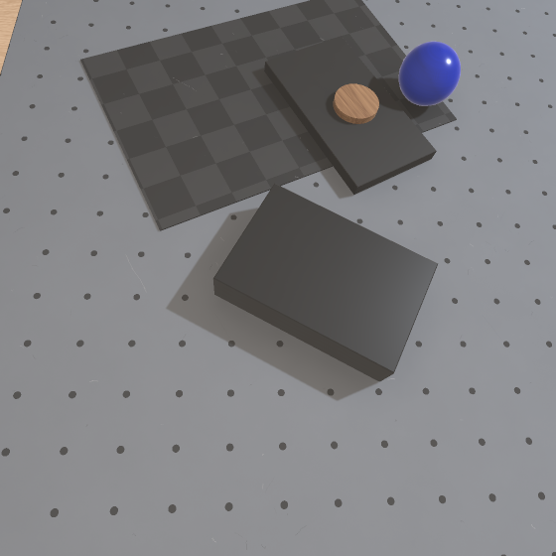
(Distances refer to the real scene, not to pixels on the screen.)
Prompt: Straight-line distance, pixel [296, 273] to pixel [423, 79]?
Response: 23 cm

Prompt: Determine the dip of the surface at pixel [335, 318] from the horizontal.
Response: 0°

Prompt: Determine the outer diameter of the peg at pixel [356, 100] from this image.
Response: 4 cm

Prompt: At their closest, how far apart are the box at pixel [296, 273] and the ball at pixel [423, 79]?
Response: 16 cm

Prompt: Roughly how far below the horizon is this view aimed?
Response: 66°

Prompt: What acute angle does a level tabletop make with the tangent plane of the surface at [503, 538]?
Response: 0°

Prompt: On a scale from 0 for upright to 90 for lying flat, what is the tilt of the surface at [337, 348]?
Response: 1°

